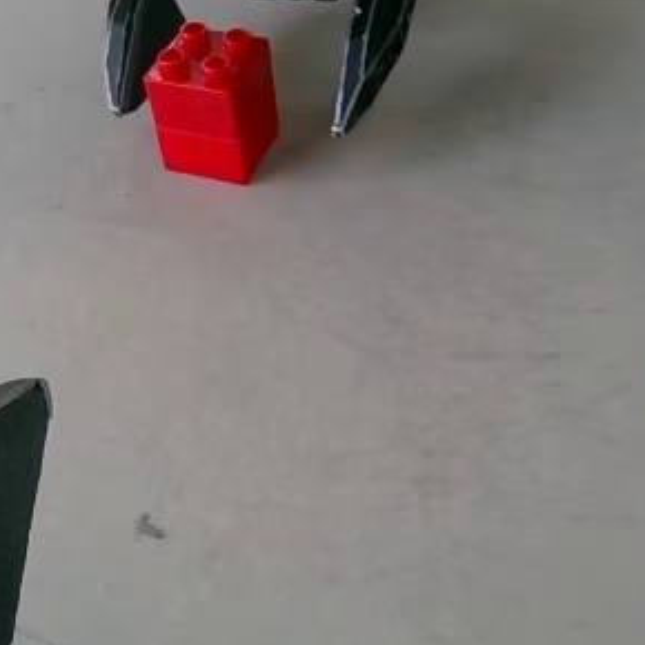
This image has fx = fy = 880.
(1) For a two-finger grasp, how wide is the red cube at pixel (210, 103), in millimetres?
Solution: Best guess: 40 millimetres.
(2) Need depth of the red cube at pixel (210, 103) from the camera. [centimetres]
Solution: Close to 28 centimetres.
